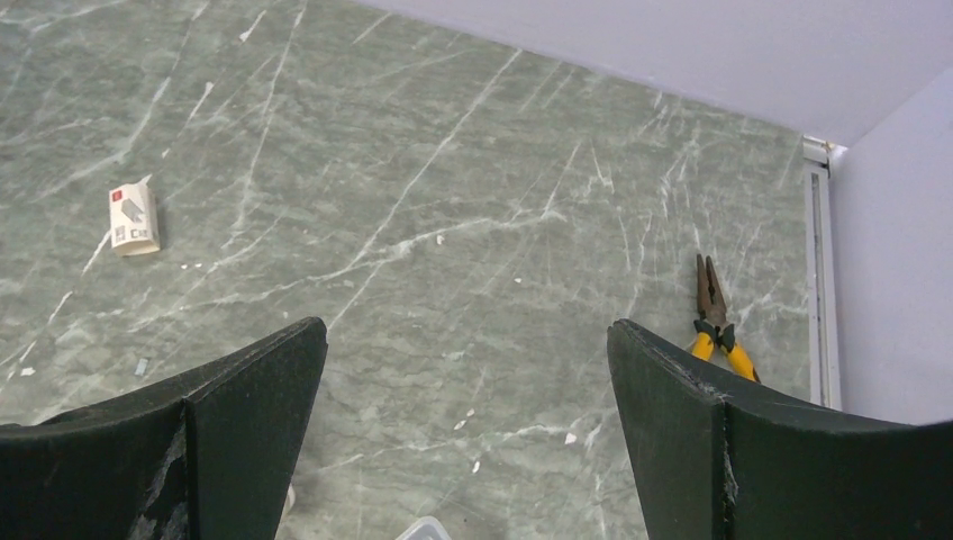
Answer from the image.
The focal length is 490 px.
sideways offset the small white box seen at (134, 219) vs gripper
Approximately 27.3 cm left.
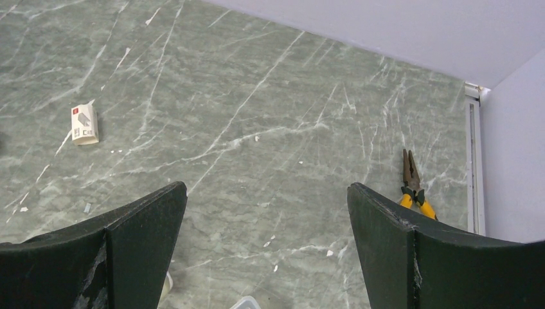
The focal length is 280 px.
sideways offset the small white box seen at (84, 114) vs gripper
Approximately 27.0 cm left.
